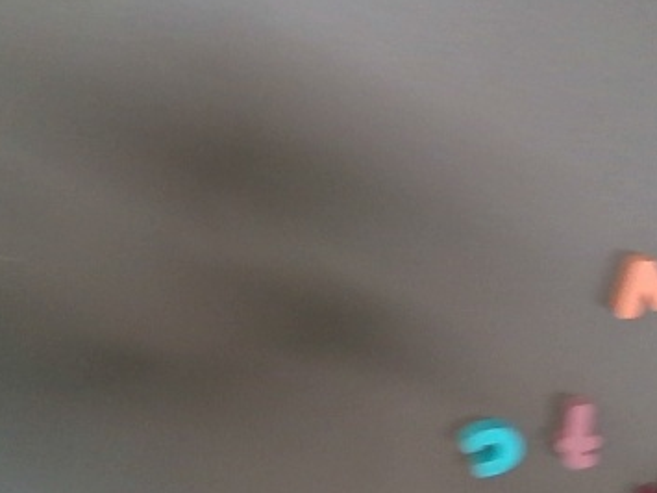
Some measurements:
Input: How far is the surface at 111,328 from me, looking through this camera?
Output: From the lens, the surface at 111,328 is about 0.273 meters away.
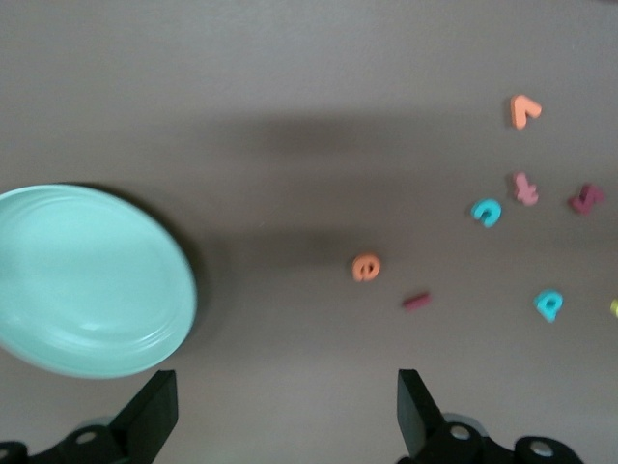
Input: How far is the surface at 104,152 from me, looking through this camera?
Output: From the lens, the surface at 104,152 is about 0.307 meters away.
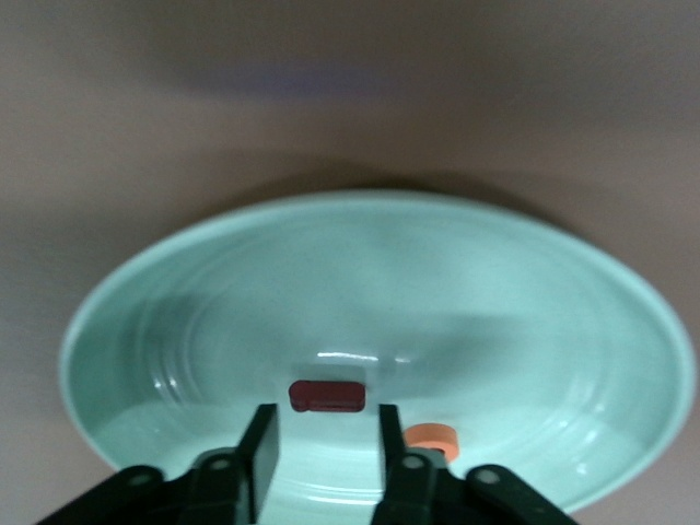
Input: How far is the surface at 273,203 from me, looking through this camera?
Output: From the lens, the surface at 273,203 is about 0.101 meters away.
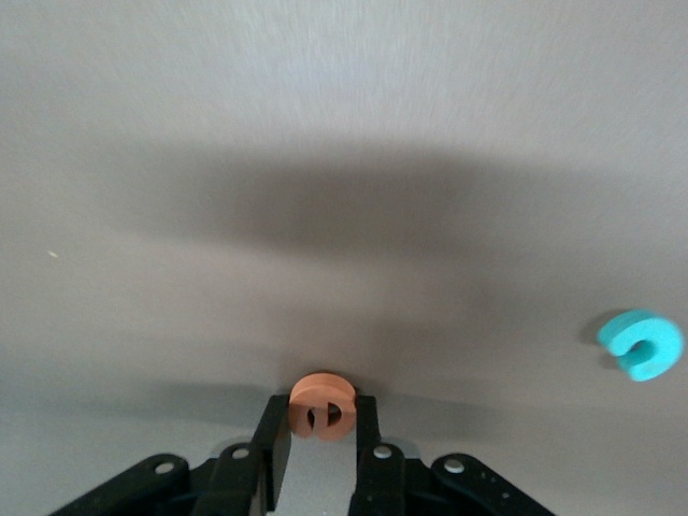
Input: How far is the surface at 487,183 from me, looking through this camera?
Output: From the lens, the surface at 487,183 is about 0.132 meters away.
